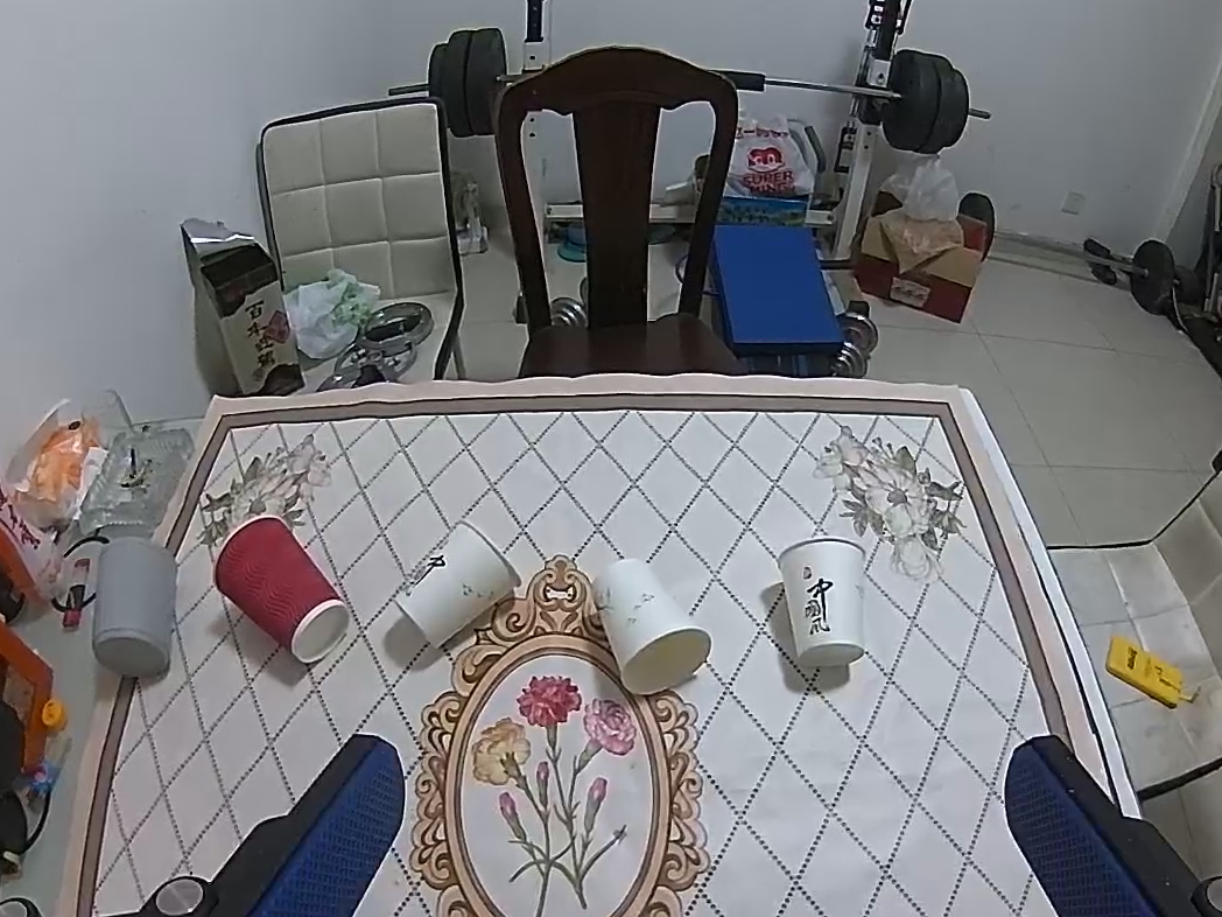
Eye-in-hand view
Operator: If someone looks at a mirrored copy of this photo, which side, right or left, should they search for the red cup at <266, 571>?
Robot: Right
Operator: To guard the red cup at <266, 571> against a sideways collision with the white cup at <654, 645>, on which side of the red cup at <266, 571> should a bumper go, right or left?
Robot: Right
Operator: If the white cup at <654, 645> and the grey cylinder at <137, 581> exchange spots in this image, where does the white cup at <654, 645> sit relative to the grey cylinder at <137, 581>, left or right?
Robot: Left
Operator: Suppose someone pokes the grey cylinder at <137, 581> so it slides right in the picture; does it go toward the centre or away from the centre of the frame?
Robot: Toward the centre
